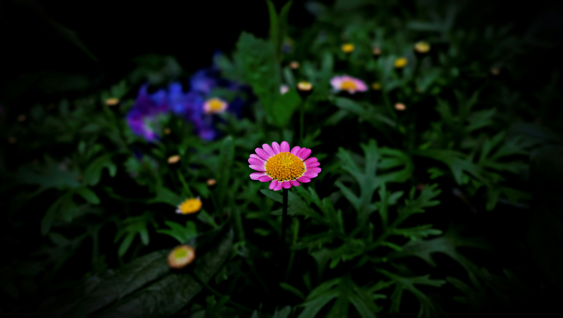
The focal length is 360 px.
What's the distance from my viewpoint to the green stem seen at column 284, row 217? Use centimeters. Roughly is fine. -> approx. 18 centimeters
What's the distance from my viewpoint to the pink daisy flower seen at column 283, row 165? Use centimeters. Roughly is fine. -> approx. 17 centimeters
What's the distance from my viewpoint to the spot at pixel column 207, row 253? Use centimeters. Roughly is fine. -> approx. 25 centimeters
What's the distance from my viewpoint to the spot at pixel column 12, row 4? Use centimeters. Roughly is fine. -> approx. 27 centimeters
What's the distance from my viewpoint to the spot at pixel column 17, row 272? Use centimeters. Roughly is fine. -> approx. 27 centimeters
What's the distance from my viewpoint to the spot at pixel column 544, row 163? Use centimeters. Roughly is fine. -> approx. 27 centimeters
